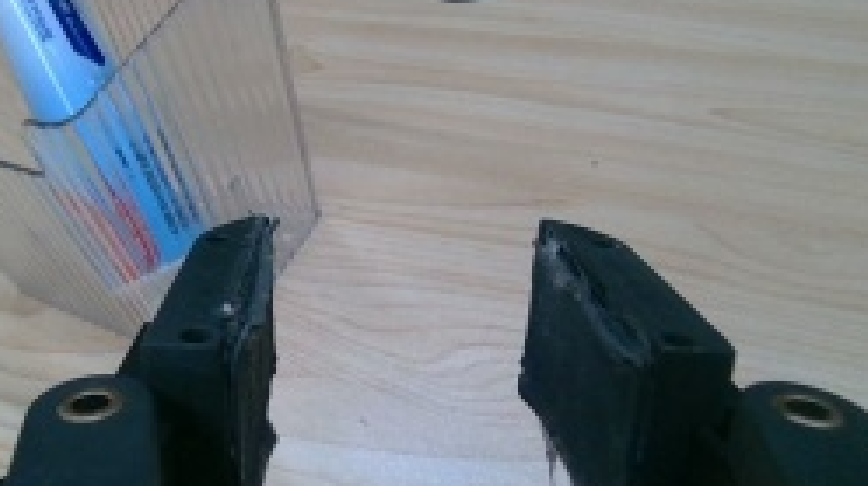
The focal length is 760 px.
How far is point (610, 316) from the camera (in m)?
0.082
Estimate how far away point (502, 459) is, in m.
0.211
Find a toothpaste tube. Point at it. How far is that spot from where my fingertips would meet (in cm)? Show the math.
Where the fingertips would meet: pixel (401, 299), depth ≈ 11.2 cm
Toothpaste tube: pixel (127, 204), depth ≈ 20.3 cm
Ahead = object depth − fingertip depth = 20.3 − 11.2 = 9.1 cm
Right of the fingertips ≈ -6.6 cm
Down from the fingertips ≈ -2.0 cm
Straight-line distance = √(ahead² + right² + down²) = √(9.1² + (-6.6)² + (-2.0)²) = 11.4 cm
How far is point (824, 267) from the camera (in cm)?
23.2
